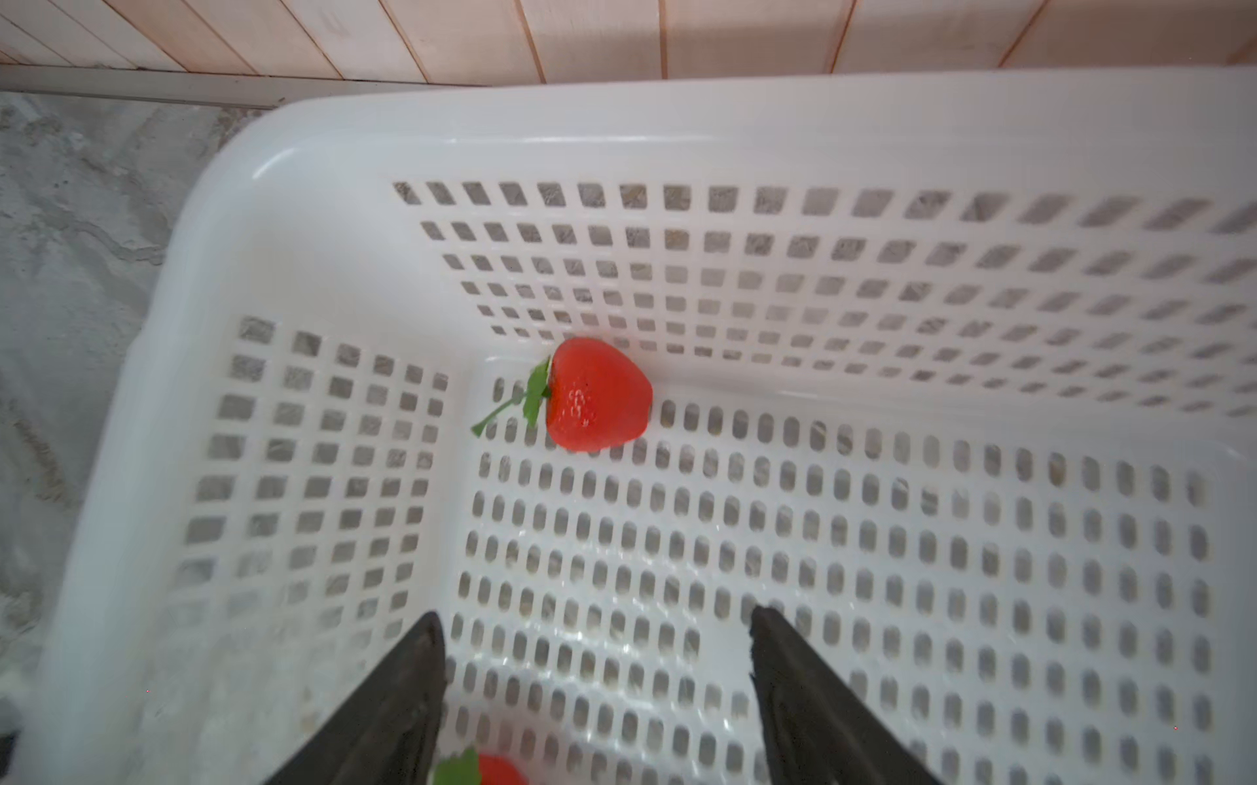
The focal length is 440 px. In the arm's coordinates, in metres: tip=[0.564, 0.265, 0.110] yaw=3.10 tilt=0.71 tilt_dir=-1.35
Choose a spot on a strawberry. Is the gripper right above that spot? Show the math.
Strawberry: at (596, 390)
Going straight down, the gripper lands at: (652, 567)
Offset right in the picture ≈ -0.015 m
Offset up in the picture ≈ 0.060 m
Picture right, in the arm's axes = (cos(yaw), sin(yaw)) = (cos(3.10), sin(3.10)) = (-0.999, 0.042)
Picture up, in the arm's axes = (-sin(yaw), cos(yaw)) = (-0.042, -0.999)
Move = offset right × picture right + offset up × picture up = -0.015 × (-0.999, 0.042) + 0.060 × (-0.042, -0.999) = (0.012, -0.061) m
Target = tip + move = (0.564, 0.265) + (0.012, -0.061) = (0.576, 0.204) m
Length of the move = √(0.012² + (-0.061)²) = 0.062 m
Lined up (within 0.02 m)? 0.062 ≥ 0.02, so no
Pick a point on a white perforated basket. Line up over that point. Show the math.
White perforated basket: at (923, 284)
Going straight down, the gripper lands at: (652, 567)
Offset right in the picture ≈ 0.080 m
Offset up in the picture ≈ 0.079 m
Picture right, in the arm's axes = (cos(yaw), sin(yaw)) = (cos(3.10), sin(3.10)) = (-0.999, 0.042)
Picture up, in the arm's axes = (-sin(yaw), cos(yaw)) = (-0.042, -0.999)
Move = offset right × picture right + offset up × picture up = 0.080 × (-0.999, 0.042) + 0.079 × (-0.042, -0.999) = (-0.083, -0.076) m
Target = tip + move = (0.564, 0.265) + (-0.083, -0.076) = (0.481, 0.189) m
Length of the move = √((-0.083)² + (-0.076)²) = 0.113 m
Lined up before moving (within 0.02 m)? 0.113 ≥ 0.02, so no
